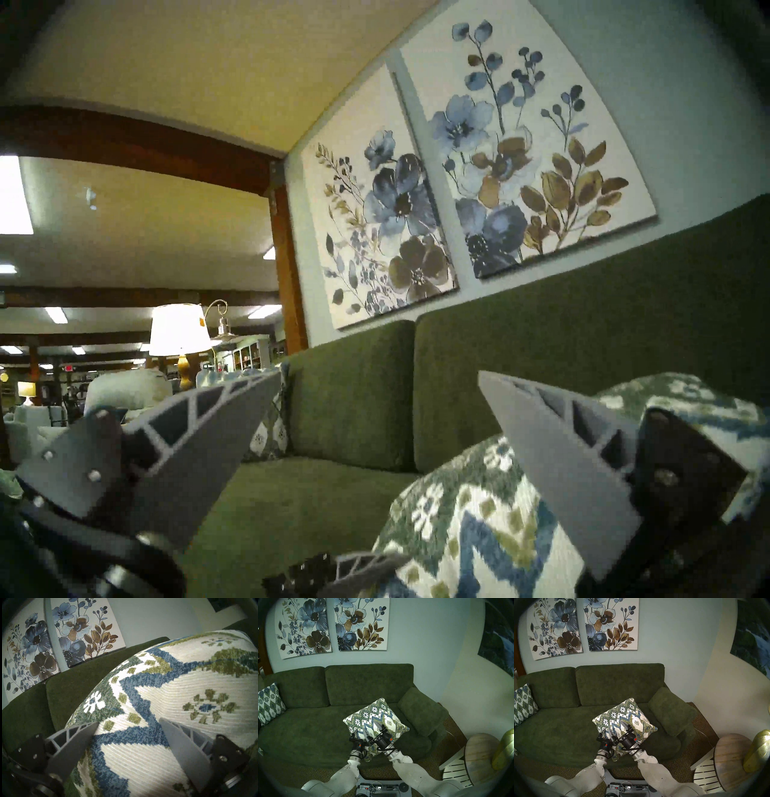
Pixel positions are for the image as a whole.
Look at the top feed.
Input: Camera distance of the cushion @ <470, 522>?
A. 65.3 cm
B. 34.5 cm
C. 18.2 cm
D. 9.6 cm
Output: C.
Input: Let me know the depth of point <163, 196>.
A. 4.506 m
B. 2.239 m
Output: B.
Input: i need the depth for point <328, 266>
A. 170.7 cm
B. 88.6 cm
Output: A.
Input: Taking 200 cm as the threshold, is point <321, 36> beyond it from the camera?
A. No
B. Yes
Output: A.
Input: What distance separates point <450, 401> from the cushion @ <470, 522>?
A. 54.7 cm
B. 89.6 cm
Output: A.
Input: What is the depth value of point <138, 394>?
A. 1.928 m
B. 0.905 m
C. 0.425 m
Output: A.
